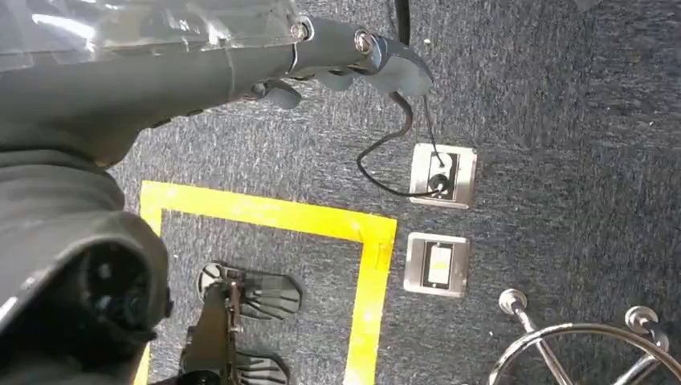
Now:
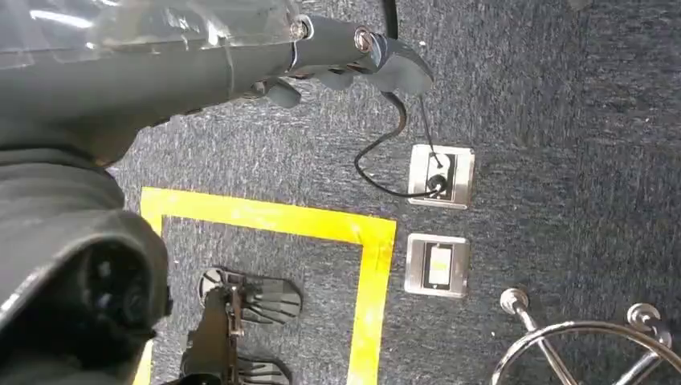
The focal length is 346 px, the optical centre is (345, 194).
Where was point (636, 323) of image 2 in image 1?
[634, 326]
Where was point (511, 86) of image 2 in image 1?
[515, 86]
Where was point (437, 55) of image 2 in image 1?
[441, 53]
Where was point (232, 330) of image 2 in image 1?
[231, 327]
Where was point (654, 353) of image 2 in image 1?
[652, 356]
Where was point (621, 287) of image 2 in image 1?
[620, 290]
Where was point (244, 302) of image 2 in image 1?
[243, 298]
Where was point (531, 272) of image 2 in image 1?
[530, 273]
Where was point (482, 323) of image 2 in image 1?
[480, 323]
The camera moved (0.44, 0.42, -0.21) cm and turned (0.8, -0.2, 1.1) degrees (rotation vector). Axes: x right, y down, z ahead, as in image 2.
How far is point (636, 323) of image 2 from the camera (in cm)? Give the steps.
In image 1: (634, 326)
Lens distortion: small
With the camera's turn undone = (634, 326) rotated by (-0.8, 0.2, -1.1) degrees = (640, 326)
Shift in x = 640 - 636 = 4 px, too small to triangulate
Estimated depth ≈ 59.0 cm
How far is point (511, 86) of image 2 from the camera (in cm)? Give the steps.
In image 1: (515, 86)
Lens distortion: small
With the camera's turn undone = (515, 86) rotated by (-0.8, 0.2, -1.1) degrees = (514, 88)
Shift in x = 514 - 511 = 3 px, too small to triangulate
Estimated depth ≈ 63.5 cm
